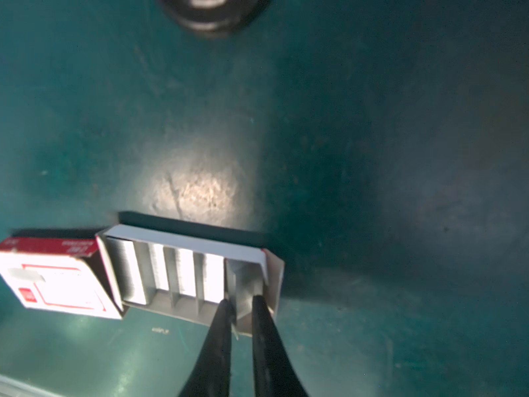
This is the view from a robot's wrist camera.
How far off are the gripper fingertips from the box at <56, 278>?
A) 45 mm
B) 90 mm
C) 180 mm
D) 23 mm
B) 90 mm
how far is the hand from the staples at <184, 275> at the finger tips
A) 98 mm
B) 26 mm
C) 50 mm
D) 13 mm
B) 26 mm
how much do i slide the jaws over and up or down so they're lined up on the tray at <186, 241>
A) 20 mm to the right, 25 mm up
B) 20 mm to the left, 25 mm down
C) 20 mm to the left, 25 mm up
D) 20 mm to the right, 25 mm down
C) 20 mm to the left, 25 mm up
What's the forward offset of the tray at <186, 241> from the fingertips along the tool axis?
12 mm
